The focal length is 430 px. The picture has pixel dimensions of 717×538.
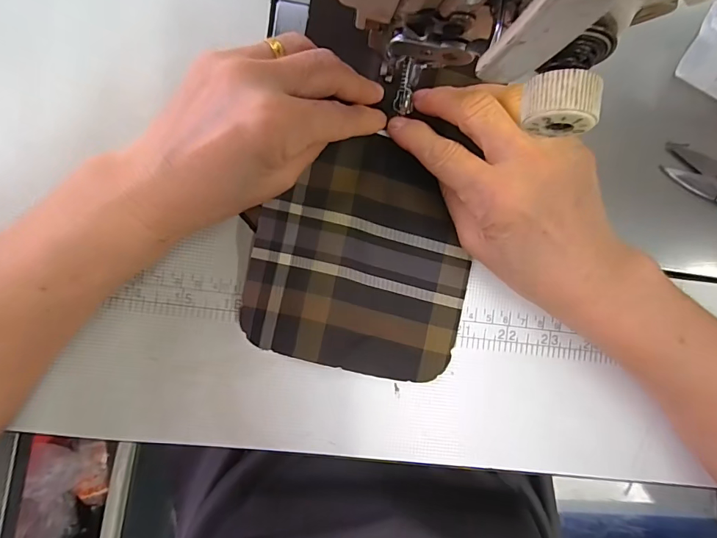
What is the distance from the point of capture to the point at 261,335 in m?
0.230

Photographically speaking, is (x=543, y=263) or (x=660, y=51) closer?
(x=543, y=263)

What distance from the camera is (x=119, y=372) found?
22.6 centimetres

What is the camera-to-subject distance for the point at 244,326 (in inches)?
9.03

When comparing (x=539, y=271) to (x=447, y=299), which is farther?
(x=447, y=299)

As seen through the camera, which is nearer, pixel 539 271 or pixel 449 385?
pixel 539 271

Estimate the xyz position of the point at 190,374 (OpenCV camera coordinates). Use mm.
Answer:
(-90, 56, 230)

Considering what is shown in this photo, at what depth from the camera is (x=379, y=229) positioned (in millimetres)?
236

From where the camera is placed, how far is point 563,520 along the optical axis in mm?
517

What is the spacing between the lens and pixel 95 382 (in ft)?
0.733

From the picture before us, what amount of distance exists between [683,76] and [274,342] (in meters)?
0.276

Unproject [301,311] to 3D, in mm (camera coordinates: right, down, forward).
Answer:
(-31, 23, 232)

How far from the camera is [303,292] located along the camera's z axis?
23.2 cm

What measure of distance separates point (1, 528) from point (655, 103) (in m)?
0.688

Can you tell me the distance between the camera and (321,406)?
0.762 feet

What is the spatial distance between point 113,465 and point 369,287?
2.546ft

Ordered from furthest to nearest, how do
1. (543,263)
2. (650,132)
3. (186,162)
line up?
(650,132) → (543,263) → (186,162)

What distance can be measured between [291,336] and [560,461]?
17.6 centimetres

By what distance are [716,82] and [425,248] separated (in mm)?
183

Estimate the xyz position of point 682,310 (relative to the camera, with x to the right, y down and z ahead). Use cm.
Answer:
(15.5, 2.0, 20.5)

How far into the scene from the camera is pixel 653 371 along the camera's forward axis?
20.8 cm

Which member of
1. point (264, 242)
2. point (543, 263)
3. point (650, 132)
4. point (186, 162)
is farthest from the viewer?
point (650, 132)

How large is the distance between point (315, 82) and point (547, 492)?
0.415 metres
